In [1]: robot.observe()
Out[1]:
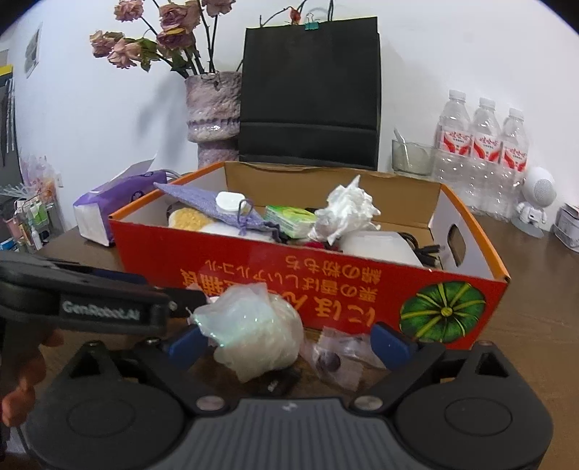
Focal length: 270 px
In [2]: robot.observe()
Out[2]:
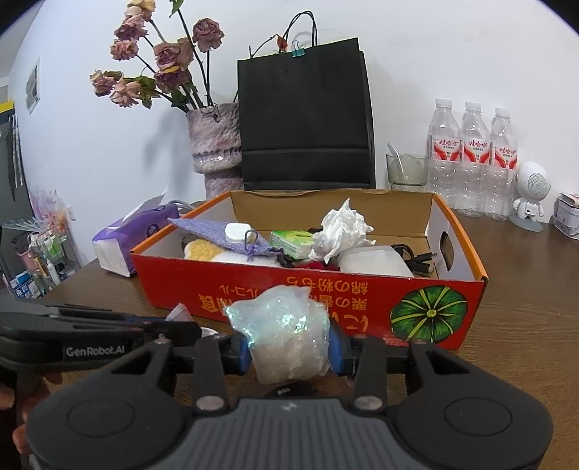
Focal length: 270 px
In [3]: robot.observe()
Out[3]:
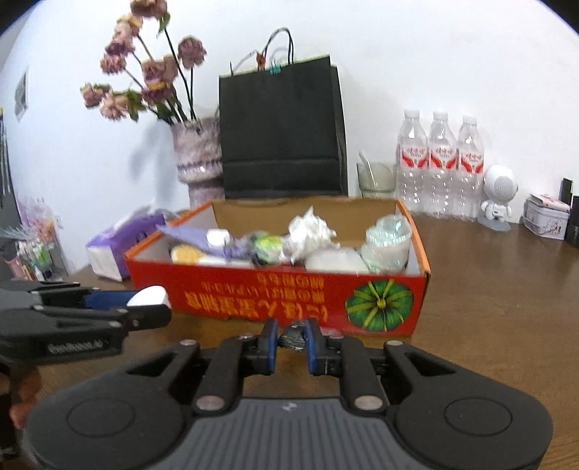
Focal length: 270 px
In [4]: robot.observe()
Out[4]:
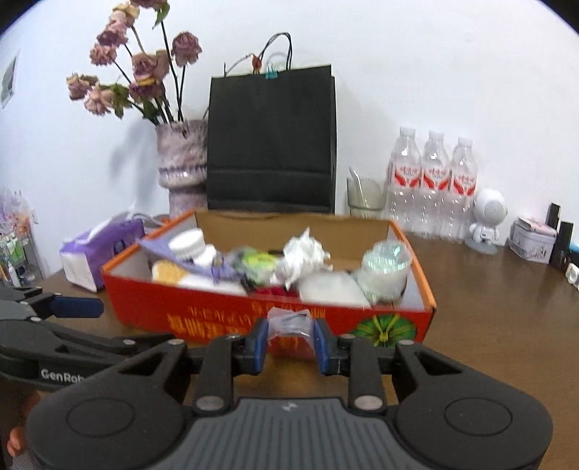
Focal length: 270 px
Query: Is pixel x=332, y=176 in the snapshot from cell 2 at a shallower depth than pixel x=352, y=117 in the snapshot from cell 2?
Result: no
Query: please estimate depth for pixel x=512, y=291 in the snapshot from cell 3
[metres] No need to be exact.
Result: about 0.27 meters
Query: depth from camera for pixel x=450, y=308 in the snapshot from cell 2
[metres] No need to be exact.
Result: about 0.17 meters
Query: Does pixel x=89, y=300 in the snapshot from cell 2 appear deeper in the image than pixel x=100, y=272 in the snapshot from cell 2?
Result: no
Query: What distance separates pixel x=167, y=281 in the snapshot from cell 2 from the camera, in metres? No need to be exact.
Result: about 0.25 meters
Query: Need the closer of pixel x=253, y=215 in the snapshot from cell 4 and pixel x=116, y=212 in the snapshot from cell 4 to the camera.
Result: pixel x=253, y=215 in the snapshot from cell 4
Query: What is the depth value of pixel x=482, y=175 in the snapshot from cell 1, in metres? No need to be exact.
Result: about 0.39 meters
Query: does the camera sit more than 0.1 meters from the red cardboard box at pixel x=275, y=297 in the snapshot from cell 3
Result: yes
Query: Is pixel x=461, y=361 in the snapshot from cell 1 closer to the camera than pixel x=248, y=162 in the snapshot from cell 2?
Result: yes
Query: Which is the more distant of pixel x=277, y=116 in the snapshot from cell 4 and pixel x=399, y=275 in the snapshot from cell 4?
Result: pixel x=277, y=116 in the snapshot from cell 4
